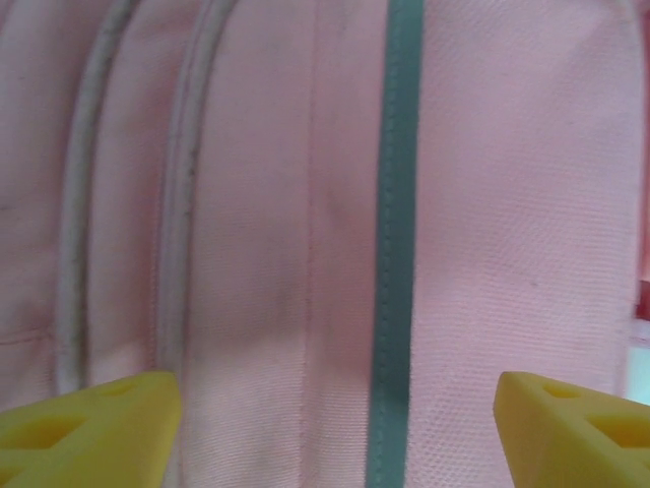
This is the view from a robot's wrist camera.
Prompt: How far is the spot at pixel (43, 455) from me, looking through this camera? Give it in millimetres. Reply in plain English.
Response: The spot at pixel (43, 455) sits about 59mm away.

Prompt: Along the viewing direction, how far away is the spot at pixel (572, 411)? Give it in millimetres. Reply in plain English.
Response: Roughly 70mm.

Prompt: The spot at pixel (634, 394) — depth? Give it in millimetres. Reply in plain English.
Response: Roughly 142mm from the viewpoint.

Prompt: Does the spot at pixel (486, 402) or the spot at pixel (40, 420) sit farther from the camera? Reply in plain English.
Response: The spot at pixel (486, 402), by depth.

